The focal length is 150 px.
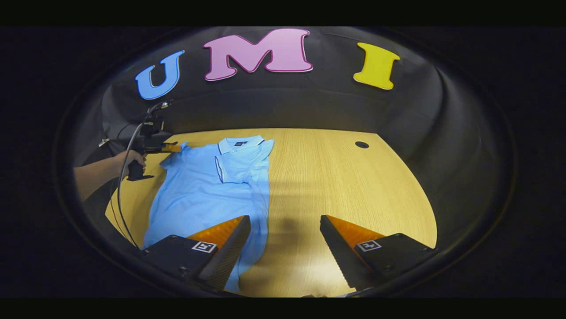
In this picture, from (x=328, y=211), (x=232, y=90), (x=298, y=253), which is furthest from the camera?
(x=232, y=90)

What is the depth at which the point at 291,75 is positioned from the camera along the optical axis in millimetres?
405

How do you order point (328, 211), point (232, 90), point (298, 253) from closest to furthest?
1. point (298, 253)
2. point (328, 211)
3. point (232, 90)

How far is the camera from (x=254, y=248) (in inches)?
8.30

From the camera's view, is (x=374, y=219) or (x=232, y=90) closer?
(x=374, y=219)

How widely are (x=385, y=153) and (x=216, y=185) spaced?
61.9cm

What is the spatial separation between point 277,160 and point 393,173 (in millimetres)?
394

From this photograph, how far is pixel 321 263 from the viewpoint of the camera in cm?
18.1

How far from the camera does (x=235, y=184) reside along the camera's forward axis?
1.174ft

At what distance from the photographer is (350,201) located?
0.296 m

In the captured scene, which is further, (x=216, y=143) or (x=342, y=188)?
(x=216, y=143)

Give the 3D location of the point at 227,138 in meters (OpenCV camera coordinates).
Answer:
(-0.234, -0.117, 0.543)

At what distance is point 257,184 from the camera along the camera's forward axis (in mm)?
346

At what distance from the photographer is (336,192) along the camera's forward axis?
1.058ft

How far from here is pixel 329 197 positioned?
0.312 metres

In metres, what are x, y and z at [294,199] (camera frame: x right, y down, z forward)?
(0.025, 0.094, 0.311)

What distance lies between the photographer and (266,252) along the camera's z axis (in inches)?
8.08

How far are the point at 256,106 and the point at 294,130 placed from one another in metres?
0.206

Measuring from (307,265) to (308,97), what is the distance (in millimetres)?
573

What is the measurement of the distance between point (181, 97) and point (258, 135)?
1.409 ft

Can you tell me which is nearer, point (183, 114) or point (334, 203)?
point (334, 203)

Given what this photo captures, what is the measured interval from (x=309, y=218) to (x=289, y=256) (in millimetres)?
98

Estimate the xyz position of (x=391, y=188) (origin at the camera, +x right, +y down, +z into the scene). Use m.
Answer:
(0.311, 0.082, 0.315)
